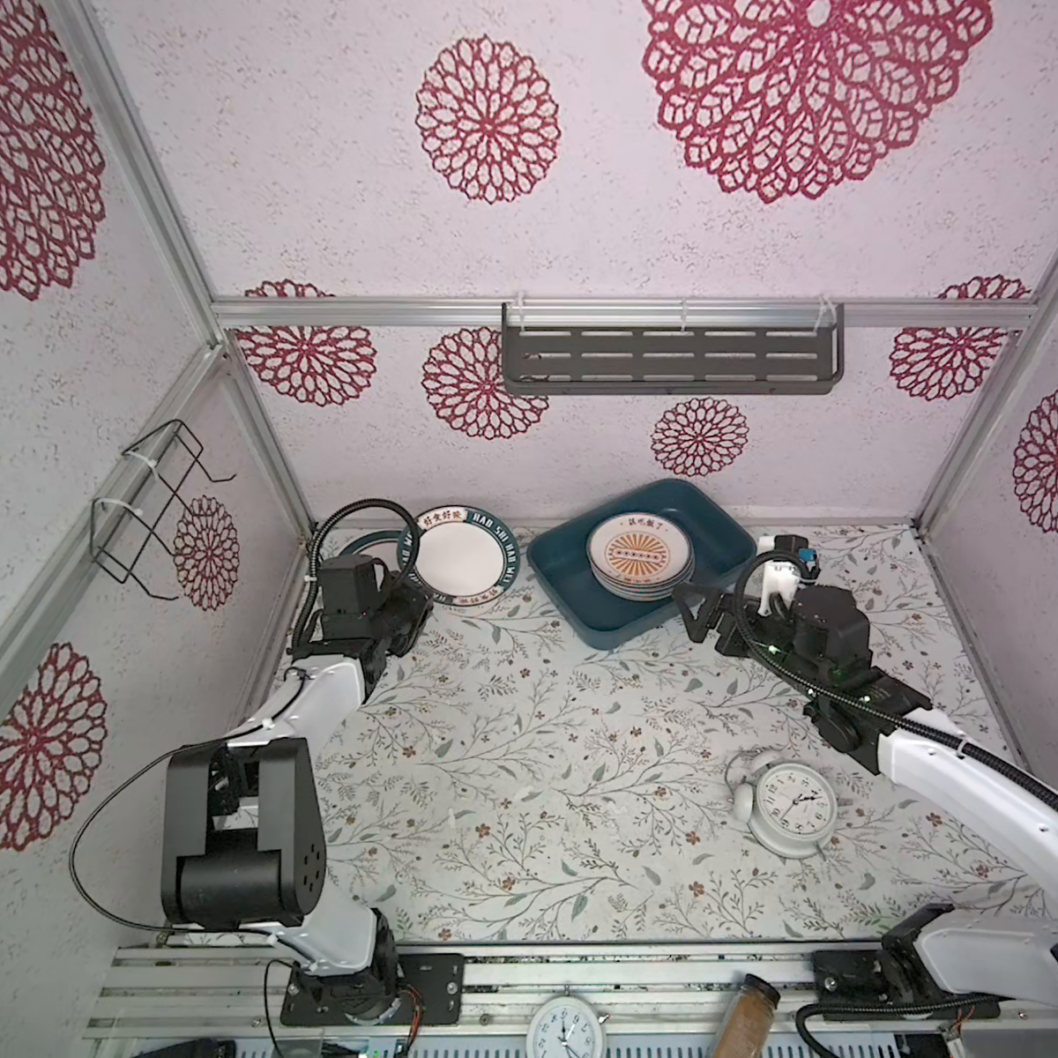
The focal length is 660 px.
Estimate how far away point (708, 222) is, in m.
0.880
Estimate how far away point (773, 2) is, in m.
0.707
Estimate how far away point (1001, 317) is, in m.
0.960
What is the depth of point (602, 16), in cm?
71.5
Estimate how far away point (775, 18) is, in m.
0.717
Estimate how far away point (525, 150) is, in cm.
80.9
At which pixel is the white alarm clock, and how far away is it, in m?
(789, 808), 0.851 m
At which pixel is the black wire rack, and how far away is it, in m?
(130, 535), 0.773 m
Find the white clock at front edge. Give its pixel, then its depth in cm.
(565, 1025), 70.2 cm
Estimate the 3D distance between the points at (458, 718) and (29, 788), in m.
0.492
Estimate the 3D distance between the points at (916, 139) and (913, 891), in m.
0.933
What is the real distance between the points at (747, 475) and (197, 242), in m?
0.930
